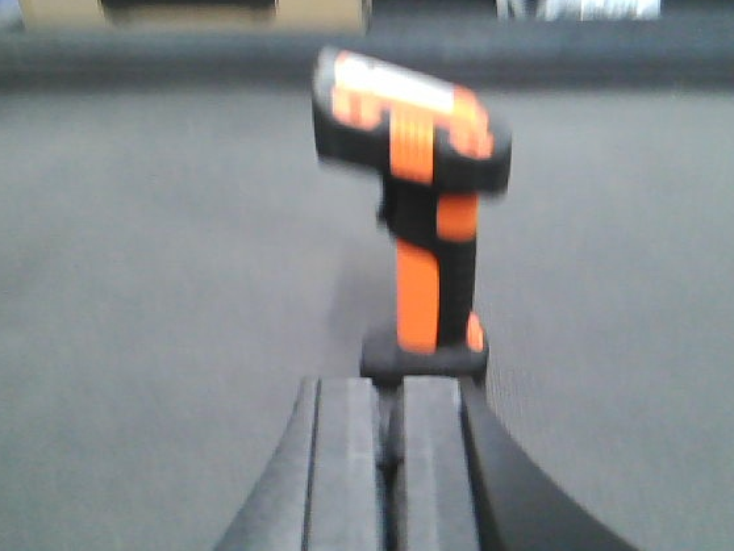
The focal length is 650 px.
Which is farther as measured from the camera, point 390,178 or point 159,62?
point 159,62

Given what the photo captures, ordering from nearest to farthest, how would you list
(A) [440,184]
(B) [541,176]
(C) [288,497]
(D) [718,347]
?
(C) [288,497] → (A) [440,184] → (D) [718,347] → (B) [541,176]

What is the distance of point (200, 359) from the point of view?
0.421 m

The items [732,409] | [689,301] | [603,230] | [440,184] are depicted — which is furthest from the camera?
[603,230]

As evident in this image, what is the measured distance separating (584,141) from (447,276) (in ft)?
1.424

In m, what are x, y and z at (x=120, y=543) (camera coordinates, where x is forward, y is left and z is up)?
(0.311, 0.113, -0.124)

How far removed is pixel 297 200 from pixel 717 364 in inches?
14.75

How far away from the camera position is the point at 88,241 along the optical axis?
0.557 metres

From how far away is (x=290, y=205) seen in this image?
23.70 inches

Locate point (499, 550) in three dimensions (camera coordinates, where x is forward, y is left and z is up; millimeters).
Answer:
(74, -15, -31)

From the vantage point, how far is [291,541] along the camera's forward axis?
0.079 m

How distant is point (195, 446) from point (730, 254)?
1.368 ft

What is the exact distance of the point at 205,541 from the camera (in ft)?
1.017

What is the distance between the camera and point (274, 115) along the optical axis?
0.813 meters

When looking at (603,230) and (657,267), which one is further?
(603,230)

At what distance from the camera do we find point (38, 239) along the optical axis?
1.846 feet

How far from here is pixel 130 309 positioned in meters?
0.469

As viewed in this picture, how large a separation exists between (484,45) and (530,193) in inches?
12.70

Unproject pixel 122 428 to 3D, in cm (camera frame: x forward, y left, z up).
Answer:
(37.2, 13.6, -8.5)

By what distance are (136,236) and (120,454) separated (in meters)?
0.253

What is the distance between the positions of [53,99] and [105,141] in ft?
0.669

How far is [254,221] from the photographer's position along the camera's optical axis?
1.893 feet

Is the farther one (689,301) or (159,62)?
(159,62)
